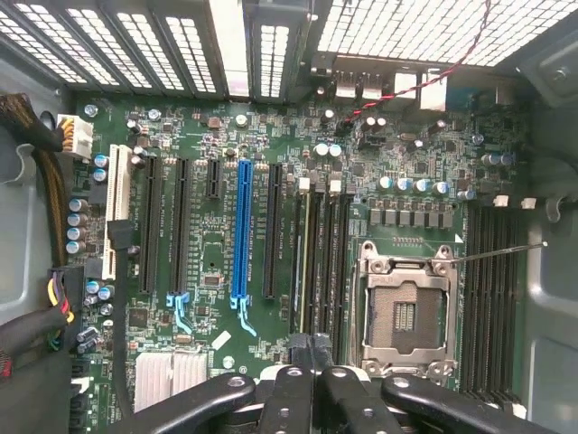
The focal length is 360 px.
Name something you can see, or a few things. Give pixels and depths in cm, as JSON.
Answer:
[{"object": "motherboard", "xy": [218, 227], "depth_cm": 24.3}, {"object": "empty processor socket", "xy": [404, 312], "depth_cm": 25.0}]

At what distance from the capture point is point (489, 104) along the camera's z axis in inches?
9.47

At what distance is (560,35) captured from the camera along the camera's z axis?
18.0 cm

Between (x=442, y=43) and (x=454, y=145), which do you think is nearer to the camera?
(x=442, y=43)

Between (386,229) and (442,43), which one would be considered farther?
(386,229)

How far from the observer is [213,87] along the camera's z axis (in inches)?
8.75

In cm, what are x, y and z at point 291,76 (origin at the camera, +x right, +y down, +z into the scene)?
(0.2, -8.3, 20.3)

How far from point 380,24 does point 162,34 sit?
10.9 centimetres

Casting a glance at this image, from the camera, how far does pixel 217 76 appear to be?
0.673 feet

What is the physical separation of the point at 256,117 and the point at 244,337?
151 mm

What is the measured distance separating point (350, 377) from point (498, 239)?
199 millimetres

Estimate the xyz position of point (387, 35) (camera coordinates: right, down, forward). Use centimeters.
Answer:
(5.4, -10.1, 19.2)

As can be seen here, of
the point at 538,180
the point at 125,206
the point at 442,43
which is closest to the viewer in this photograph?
the point at 442,43

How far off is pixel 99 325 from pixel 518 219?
303 mm

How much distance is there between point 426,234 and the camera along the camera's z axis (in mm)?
253

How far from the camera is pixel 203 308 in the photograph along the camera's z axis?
239 mm

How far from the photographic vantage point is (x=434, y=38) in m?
0.192

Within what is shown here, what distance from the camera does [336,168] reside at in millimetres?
249
